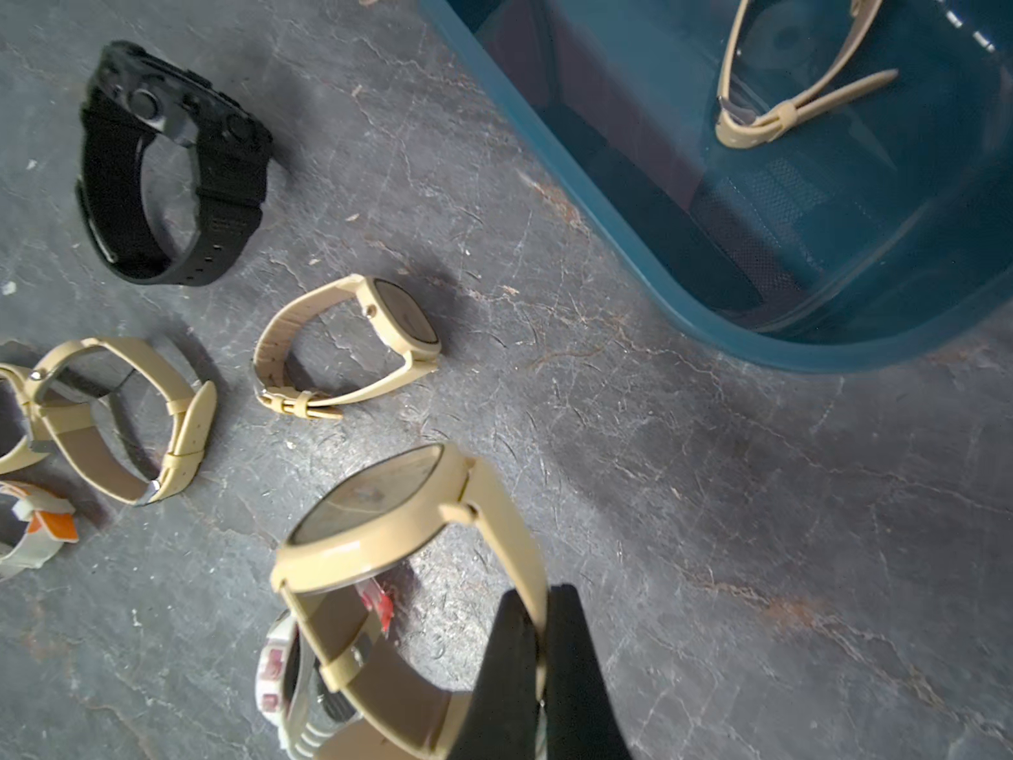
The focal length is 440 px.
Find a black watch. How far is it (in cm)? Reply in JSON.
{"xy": [151, 98], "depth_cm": 15.3}
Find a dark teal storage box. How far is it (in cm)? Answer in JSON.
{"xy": [823, 249], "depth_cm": 15.7}
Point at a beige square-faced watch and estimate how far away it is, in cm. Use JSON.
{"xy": [392, 311], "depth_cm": 15.2}
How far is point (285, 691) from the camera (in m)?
0.152
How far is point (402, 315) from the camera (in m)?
0.158
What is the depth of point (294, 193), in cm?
19.6
